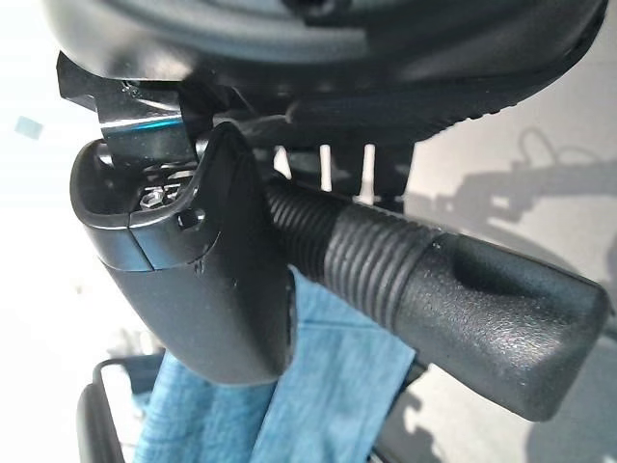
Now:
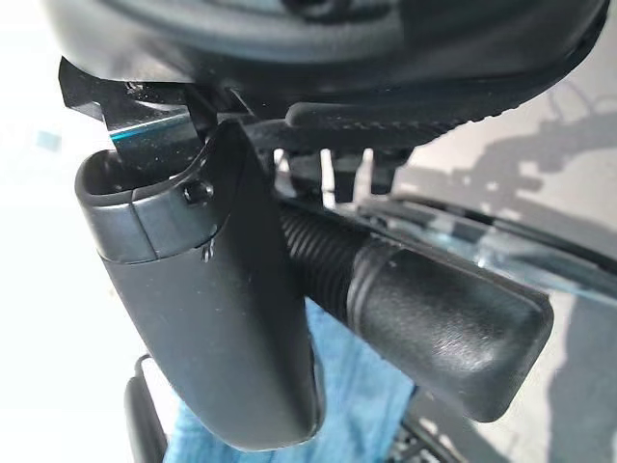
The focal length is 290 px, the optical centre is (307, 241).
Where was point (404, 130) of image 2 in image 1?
on the gripper
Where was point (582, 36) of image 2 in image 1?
on the gripper
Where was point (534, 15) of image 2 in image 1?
on the gripper
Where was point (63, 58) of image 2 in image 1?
on the gripper
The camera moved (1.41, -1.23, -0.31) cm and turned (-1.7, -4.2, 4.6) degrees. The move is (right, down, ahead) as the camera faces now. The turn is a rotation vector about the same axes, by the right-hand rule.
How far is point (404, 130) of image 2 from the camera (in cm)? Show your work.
In image 1: it moves with the camera, so can't triangulate
Depth ≈ 7.9 cm
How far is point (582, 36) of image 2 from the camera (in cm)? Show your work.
In image 1: it moves with the camera, so can't triangulate
Depth ≈ 5.5 cm
